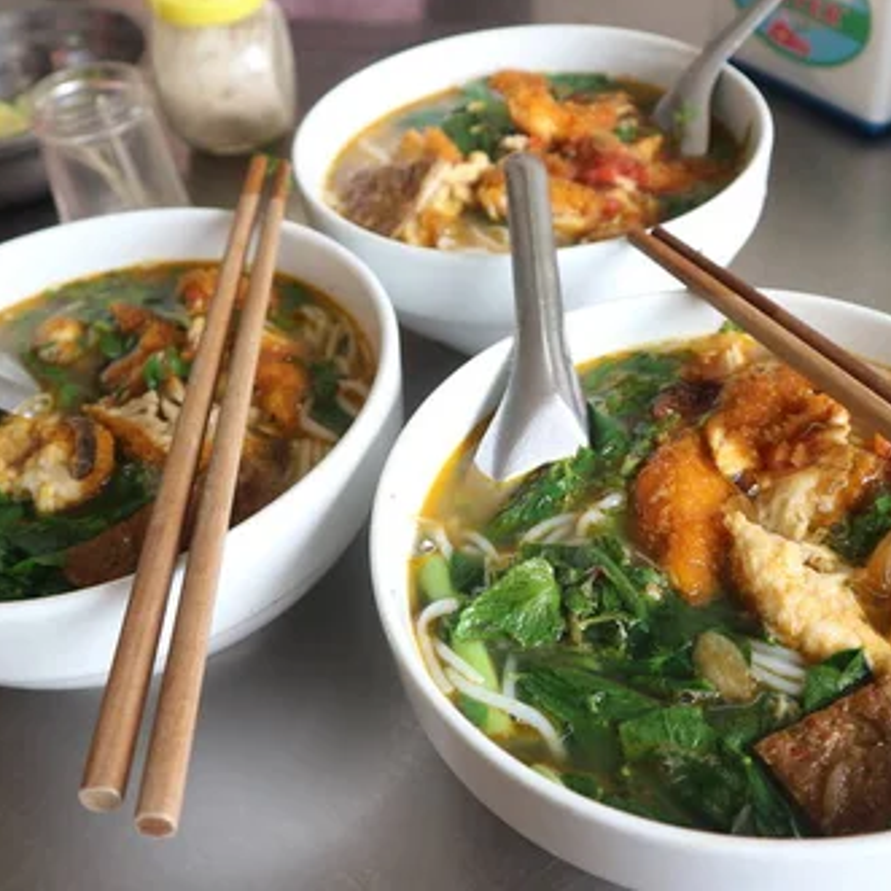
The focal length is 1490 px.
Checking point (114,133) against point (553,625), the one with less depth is point (553,625).
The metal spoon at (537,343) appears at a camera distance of 44.5 cm.
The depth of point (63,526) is 46.1 cm.
